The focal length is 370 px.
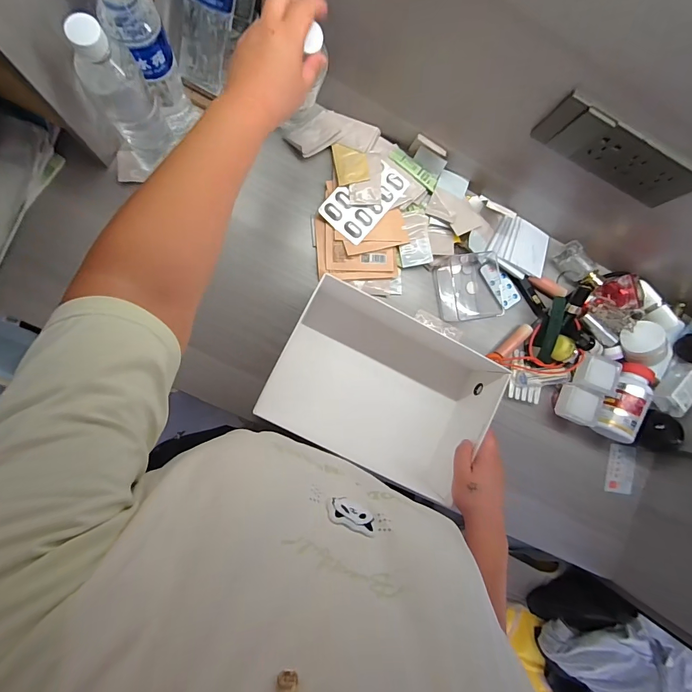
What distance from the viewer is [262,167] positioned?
0.596 meters

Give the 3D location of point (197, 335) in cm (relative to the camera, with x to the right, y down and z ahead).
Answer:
(-22.0, -1.6, 55.3)

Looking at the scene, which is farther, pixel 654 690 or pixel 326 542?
pixel 654 690

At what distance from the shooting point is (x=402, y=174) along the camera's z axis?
59.4 cm

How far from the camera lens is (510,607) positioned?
2.941 ft

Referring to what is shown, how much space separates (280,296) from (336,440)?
0.244m

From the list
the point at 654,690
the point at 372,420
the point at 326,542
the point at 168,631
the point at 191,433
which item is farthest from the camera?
the point at 654,690

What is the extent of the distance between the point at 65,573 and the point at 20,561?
1.8cm

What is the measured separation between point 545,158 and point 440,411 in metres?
0.433

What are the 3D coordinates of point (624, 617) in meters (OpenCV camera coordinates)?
(0.545, 0.532, 0.731)

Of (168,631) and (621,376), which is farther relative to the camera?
(621,376)

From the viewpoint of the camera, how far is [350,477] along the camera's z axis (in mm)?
384

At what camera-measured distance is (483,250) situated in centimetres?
62.4

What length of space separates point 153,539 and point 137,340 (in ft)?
0.425

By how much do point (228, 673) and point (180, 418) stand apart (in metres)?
0.414

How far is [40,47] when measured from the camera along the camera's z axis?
37.2 cm

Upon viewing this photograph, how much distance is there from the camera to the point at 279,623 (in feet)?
0.675

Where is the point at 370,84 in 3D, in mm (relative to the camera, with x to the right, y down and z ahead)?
(35, -381, 544)

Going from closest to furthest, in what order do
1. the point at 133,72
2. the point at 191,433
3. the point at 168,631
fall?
the point at 168,631
the point at 133,72
the point at 191,433

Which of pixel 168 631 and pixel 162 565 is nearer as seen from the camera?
pixel 168 631

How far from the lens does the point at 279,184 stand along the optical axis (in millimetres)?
615

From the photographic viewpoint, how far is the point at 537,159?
1.941 ft

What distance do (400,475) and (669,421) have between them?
454 mm
